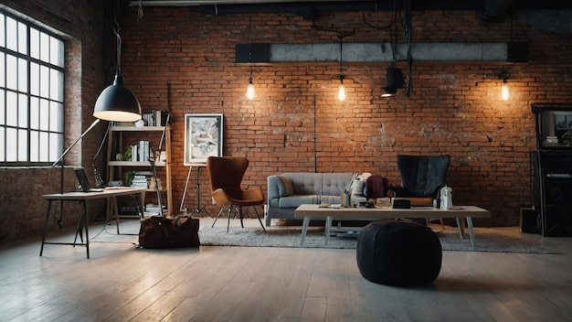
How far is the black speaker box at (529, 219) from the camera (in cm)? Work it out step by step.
Endpoints: (529, 207), (529, 233)
Real size ≈ 37.4 cm
Apparent size = 233 − 207 = 26 px
Focal length ≈ 510 px
Distance = focal length × real size / apparent size = 510 × 37.4 / 26 = 733.6 cm
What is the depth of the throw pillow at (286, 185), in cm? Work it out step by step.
Endpoints: (283, 175), (288, 196)
Real size ≈ 32.3 cm
Apparent size = √((288 − 283)² + (196 − 175)²) = 22 px
Distance = focal length × real size / apparent size = 510 × 32.3 / 22 = 748.8 cm
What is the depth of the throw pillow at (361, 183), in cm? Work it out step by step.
Endpoints: (364, 172), (356, 195)
Real size ≈ 34.2 cm
Apparent size = √((364 − 356)² + (195 − 172)²) = 24 px
Distance = focal length × real size / apparent size = 510 × 34.2 / 24 = 726.8 cm
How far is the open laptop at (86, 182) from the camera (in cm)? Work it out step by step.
Endpoints: (74, 168), (97, 192)
Real size ≈ 36.6 cm
Apparent size = √((97 − 74)² + (192 − 168)²) = 33 px
Distance = focal length × real size / apparent size = 510 × 36.6 / 33 = 565.6 cm
